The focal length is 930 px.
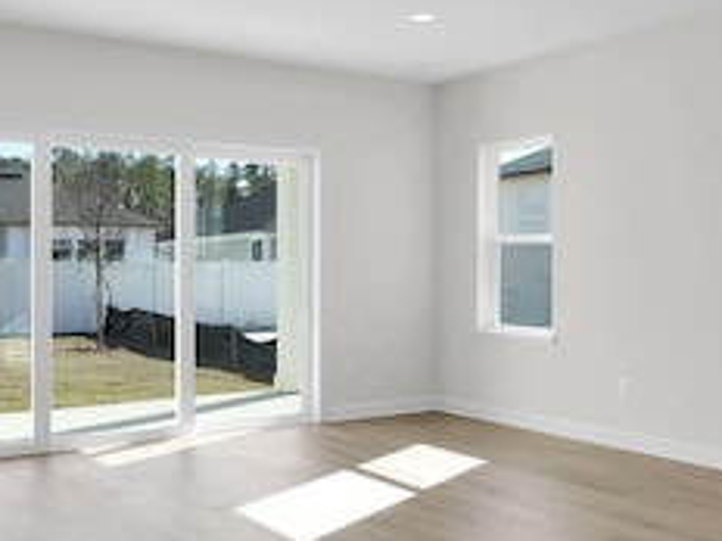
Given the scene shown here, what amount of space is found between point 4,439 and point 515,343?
12.0 ft

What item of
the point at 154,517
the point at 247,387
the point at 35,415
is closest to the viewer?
the point at 154,517

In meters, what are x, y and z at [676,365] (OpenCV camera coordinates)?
(1.97, 0.60, 5.84)

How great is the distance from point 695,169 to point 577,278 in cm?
117

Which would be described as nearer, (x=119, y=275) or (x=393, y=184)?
(x=119, y=275)

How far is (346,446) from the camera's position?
624 cm

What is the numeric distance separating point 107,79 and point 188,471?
2665mm

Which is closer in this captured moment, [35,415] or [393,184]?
[35,415]

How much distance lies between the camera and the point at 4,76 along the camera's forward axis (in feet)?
19.0

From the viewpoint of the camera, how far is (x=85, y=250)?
6132mm

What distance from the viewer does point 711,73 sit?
5.63 meters

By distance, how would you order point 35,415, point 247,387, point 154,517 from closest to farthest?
point 154,517, point 35,415, point 247,387

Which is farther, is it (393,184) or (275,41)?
(393,184)

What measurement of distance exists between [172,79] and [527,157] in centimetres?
271

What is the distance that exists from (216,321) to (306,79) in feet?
6.53

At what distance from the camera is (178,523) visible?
171 inches

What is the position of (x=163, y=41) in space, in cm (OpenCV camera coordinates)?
(-135, -155, 629)

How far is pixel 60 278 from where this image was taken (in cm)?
600

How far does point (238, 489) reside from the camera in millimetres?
5018

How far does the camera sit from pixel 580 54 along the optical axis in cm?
648

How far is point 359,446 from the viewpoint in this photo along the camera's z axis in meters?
6.24

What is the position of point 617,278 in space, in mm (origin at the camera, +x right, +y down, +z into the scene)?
(1703, 53, 6219)

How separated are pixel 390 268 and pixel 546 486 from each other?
287cm
